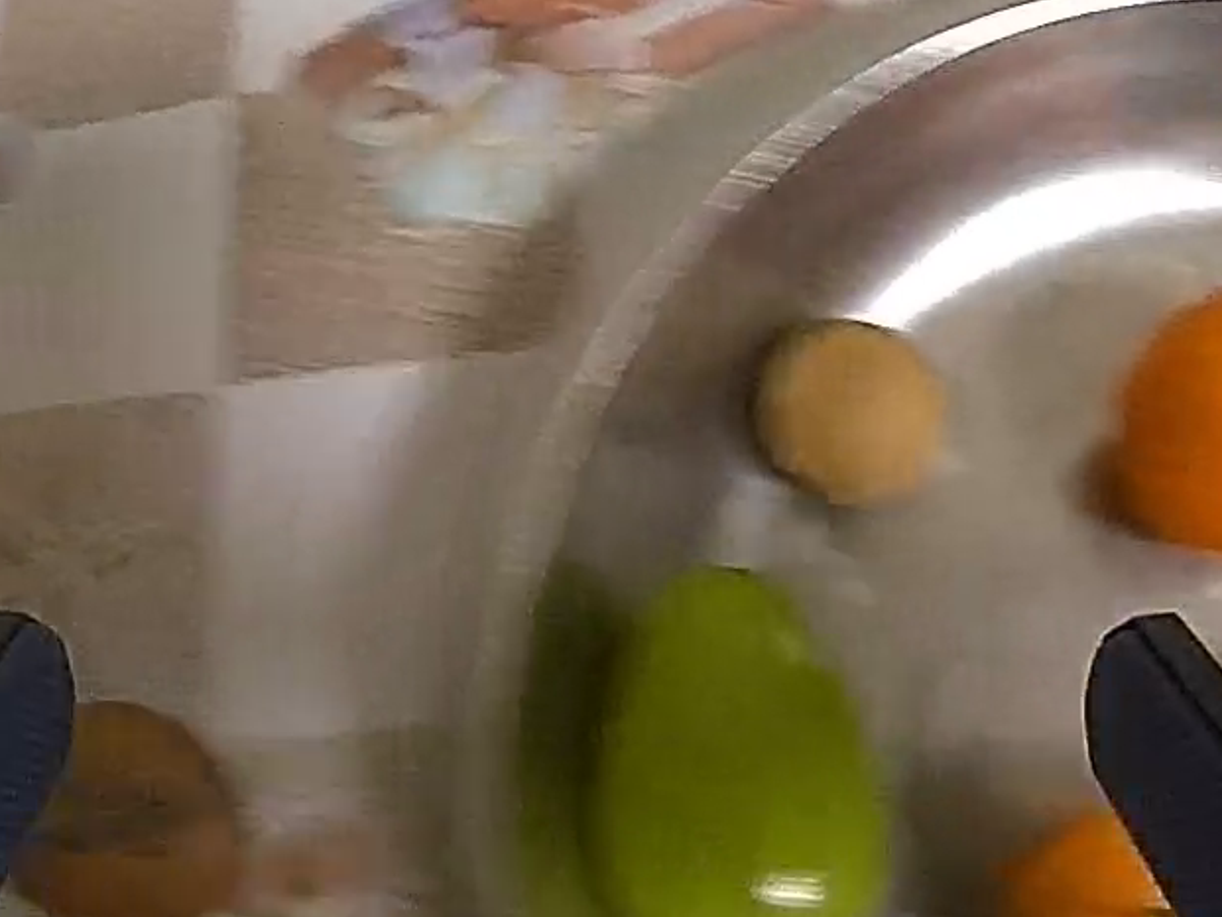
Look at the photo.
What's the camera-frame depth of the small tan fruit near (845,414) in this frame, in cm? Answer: Somewhere near 16.9 cm.
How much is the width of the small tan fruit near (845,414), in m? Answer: About 0.027 m across.
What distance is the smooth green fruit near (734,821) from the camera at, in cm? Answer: I'd say 13.6 cm.
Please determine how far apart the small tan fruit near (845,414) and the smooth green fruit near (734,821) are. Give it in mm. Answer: roughly 60 mm
